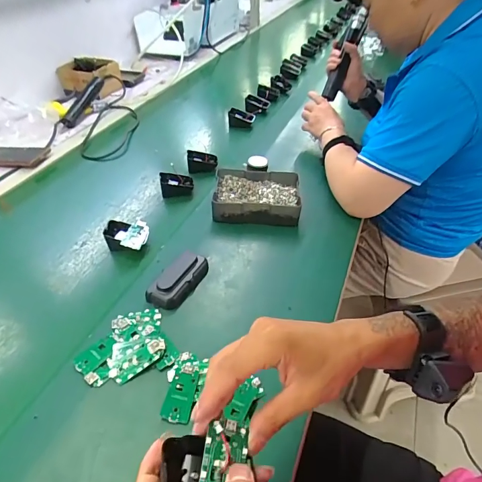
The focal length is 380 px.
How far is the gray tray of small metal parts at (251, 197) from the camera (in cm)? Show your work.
Opposite edges: (212, 195), (301, 200)
True size ~ 17.0 cm
Apparent size = sqrt((301 - 212)**2 + (200 - 195)**2) = 89 px
Depth = focal length * true size / apparent size = 380 * 17.0 / 89 = 72.6 cm
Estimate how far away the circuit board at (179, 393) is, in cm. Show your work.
Opposite edges: (189, 362), (174, 424)
True size ~ 7.4 cm
Apparent size = sqrt((189 - 174)**2 + (424 - 362)**2) = 64 px
Depth = focal length * true size / apparent size = 380 * 7.4 / 64 = 43.9 cm
